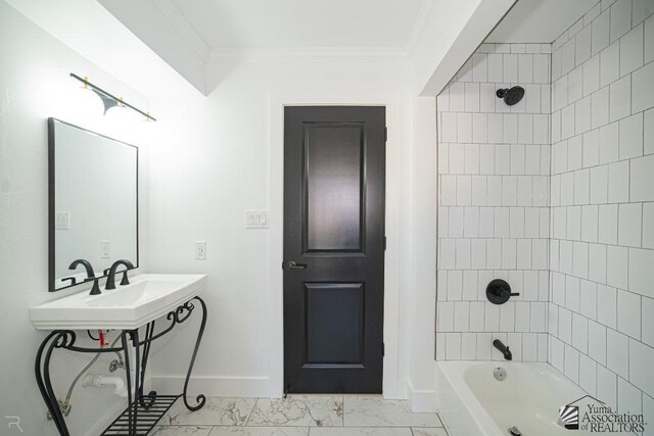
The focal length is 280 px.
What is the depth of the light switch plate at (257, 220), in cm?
192.0
